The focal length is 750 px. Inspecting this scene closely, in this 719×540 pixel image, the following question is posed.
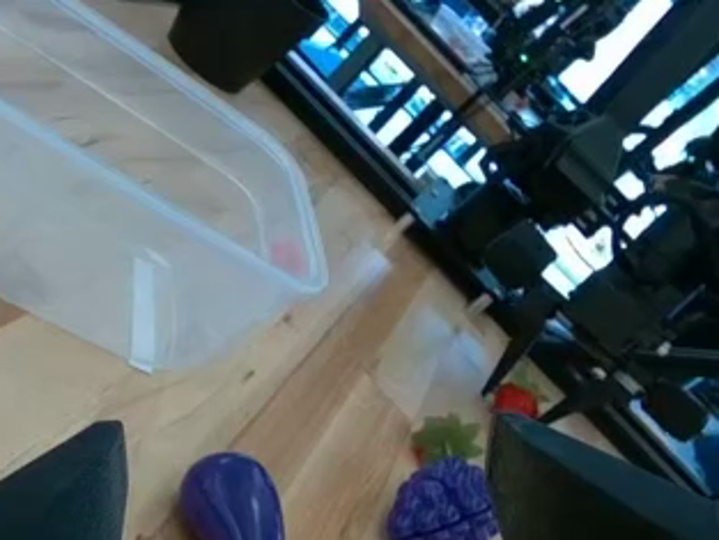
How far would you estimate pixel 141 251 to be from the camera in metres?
0.263

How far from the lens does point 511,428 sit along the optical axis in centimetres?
10.4

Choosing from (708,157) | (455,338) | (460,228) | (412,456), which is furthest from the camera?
(460,228)

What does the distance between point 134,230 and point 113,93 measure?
0.117 m

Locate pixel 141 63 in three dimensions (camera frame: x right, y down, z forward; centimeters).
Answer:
(-9.9, -9.4, 33.1)

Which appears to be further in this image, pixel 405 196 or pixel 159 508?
pixel 405 196

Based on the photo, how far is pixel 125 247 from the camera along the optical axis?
26.1 cm

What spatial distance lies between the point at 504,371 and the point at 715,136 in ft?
0.718

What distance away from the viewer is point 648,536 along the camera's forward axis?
7.4 cm

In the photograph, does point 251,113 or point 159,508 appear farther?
point 251,113

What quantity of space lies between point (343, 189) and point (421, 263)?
102mm

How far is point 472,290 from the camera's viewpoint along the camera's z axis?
775mm

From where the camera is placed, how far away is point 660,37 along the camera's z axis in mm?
684

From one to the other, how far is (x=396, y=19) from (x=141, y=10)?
5.501 feet

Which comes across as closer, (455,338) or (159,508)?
(159,508)

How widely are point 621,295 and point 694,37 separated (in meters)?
0.272

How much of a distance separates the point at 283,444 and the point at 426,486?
75 millimetres

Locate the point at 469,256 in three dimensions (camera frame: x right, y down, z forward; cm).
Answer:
(10.6, -1.3, 77.7)

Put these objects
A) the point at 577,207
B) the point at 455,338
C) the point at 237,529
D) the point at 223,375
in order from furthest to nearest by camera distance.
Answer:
the point at 577,207, the point at 455,338, the point at 223,375, the point at 237,529

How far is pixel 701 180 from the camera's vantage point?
56.5 centimetres

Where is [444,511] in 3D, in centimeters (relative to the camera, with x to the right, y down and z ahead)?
(4.0, 11.8, 36.8)

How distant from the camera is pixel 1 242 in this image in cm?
25.7

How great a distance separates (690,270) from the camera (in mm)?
544
